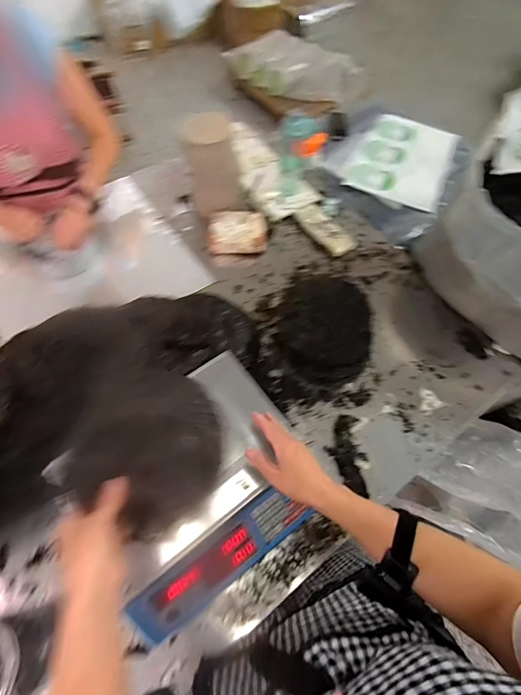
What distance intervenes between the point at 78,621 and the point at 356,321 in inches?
27.42

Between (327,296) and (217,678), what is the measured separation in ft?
2.307

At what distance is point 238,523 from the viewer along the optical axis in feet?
1.871

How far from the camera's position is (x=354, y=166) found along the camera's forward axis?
1421 millimetres

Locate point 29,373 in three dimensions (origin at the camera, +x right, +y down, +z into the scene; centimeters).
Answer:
(-36.3, 4.0, 57.2)

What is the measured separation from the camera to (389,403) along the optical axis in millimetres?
852

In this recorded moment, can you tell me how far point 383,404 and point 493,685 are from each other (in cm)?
63.2

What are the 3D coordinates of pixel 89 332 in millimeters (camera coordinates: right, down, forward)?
(-304, -28, 647)

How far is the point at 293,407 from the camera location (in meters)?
0.818

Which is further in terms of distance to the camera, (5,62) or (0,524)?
(5,62)

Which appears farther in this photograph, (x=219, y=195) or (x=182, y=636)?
(x=219, y=195)

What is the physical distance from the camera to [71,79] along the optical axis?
881 mm

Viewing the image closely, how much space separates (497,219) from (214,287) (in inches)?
25.69

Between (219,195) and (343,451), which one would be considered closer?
(343,451)

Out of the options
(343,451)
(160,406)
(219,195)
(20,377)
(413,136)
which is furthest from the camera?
(413,136)

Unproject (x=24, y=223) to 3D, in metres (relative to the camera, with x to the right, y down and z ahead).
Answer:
(-0.576, -0.302, 0.883)

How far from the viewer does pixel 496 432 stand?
111.0 centimetres

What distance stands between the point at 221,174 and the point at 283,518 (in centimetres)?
89.9

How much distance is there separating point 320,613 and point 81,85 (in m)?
1.219

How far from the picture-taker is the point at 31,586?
65.3 cm

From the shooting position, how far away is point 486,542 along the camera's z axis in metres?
1.074

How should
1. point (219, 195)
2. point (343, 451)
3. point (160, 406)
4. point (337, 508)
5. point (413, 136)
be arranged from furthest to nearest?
point (413, 136)
point (219, 195)
point (343, 451)
point (160, 406)
point (337, 508)

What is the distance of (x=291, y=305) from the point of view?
0.859m
